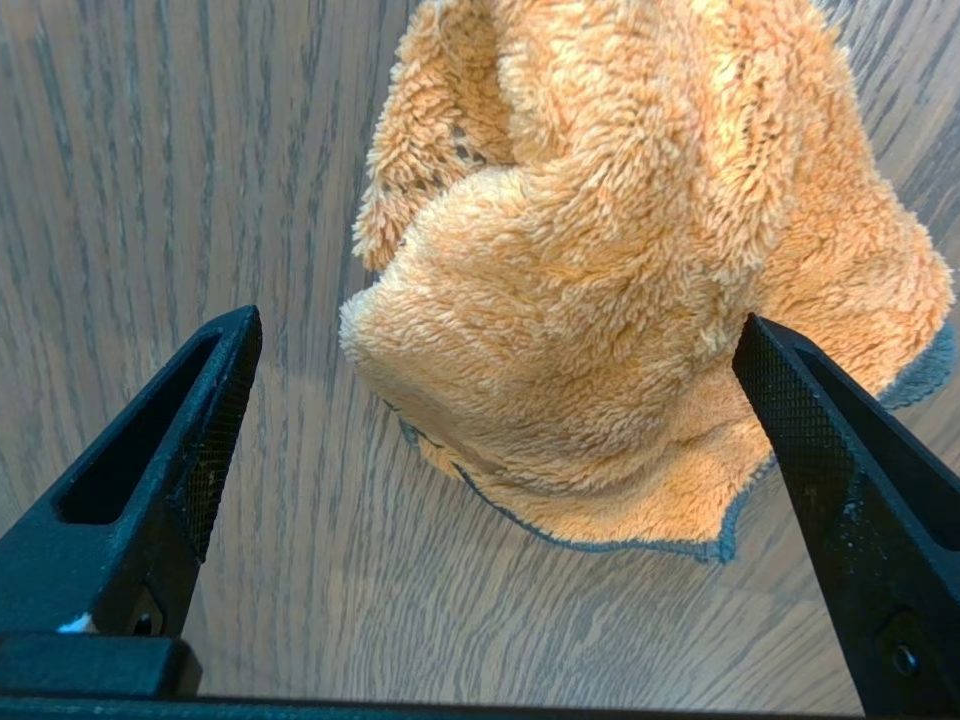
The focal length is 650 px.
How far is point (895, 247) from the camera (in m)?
0.122
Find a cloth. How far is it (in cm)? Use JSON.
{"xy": [609, 249], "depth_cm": 9.5}
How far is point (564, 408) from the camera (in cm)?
12.2
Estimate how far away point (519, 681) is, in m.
0.283
